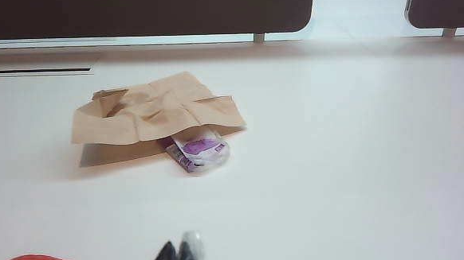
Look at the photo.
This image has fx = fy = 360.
Which way is the crumpled paper wrapper @ column 154, row 118, left or right of the gripper jaws?

left

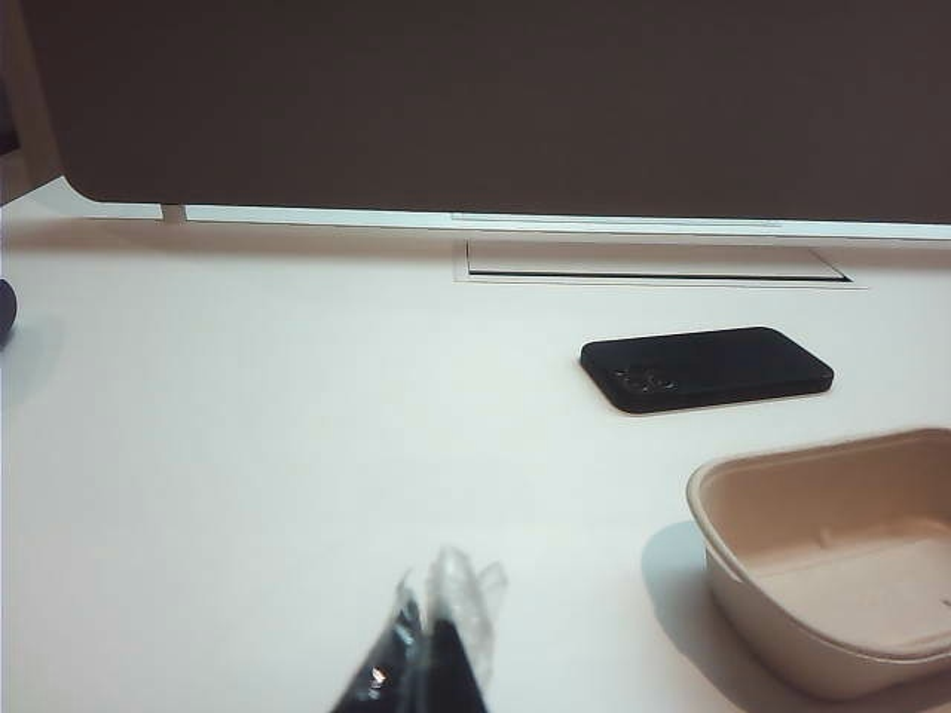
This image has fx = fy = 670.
Which way is the black phone, left or right of the gripper jaws?

right

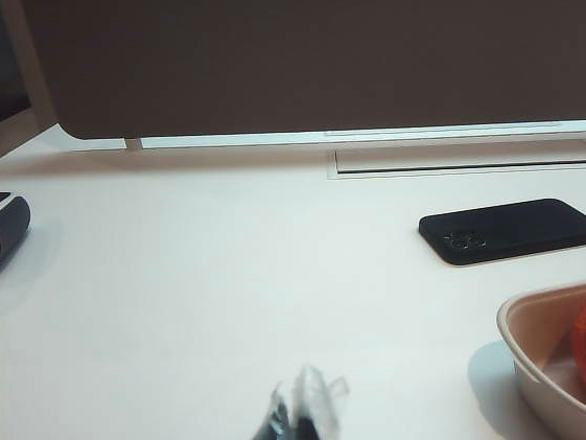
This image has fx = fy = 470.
Which way is the black phone, left or right of the gripper jaws?

right

